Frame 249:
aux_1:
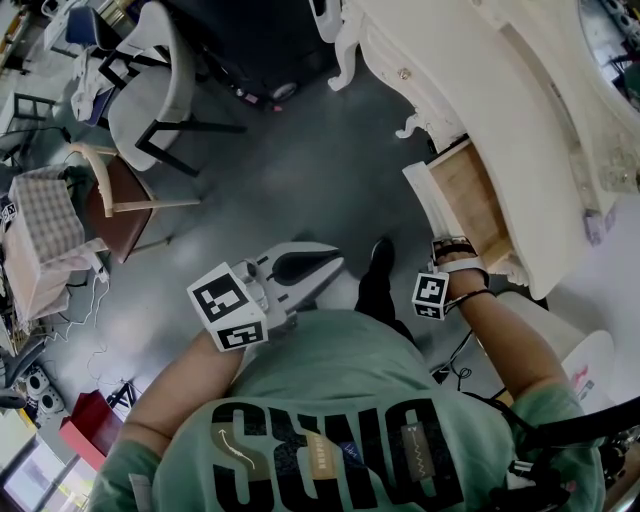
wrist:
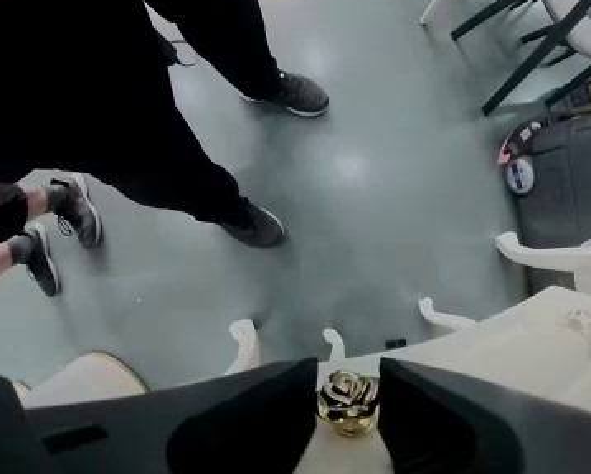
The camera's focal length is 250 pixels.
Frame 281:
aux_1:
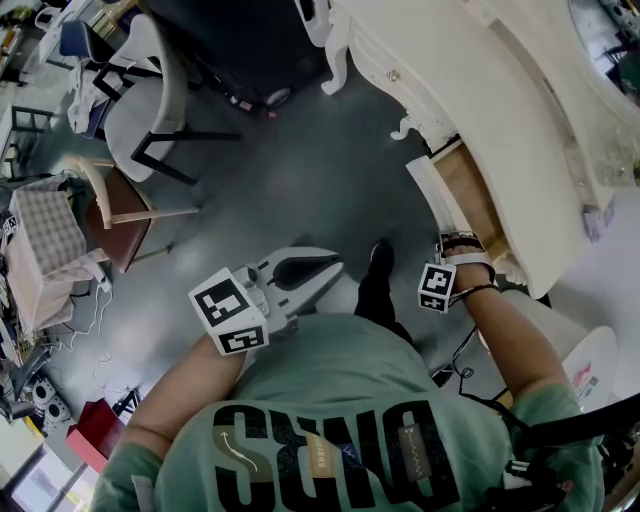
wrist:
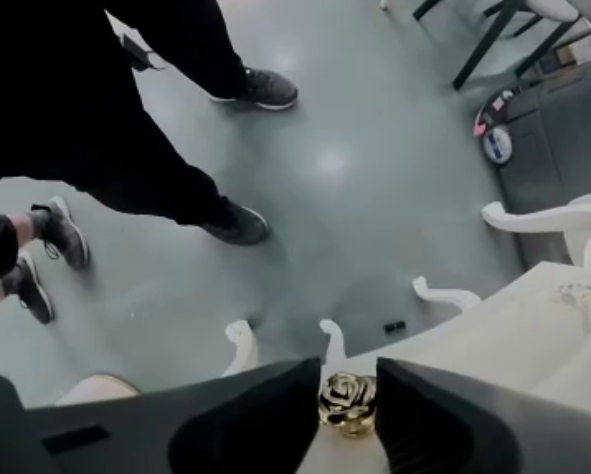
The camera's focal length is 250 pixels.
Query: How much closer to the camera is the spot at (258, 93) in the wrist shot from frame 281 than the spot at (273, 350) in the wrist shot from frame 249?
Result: 4.1 inches.
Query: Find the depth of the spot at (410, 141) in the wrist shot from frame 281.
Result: Approximately 29.9 inches.
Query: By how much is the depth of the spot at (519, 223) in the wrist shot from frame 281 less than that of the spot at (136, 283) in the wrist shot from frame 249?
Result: 8.4 inches.
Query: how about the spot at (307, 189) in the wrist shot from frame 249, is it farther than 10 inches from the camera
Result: Yes.
